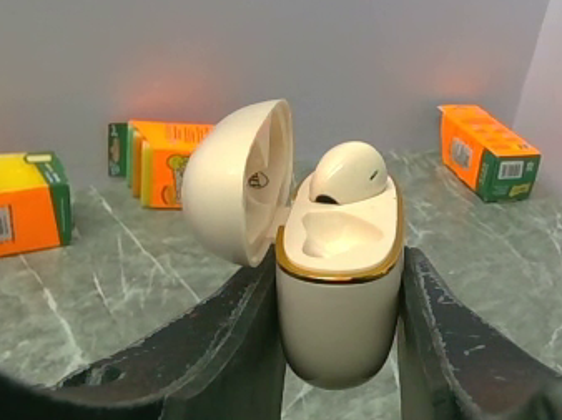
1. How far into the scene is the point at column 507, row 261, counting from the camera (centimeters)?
Estimated at 70.1 centimeters.
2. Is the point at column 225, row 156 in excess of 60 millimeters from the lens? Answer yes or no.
Yes
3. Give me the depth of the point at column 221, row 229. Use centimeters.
11.2 centimeters.
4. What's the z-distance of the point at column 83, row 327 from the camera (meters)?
Around 0.558 meters.
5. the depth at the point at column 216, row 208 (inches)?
4.4 inches, roughly.
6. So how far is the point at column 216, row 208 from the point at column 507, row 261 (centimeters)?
It comes to 64.8 centimeters.
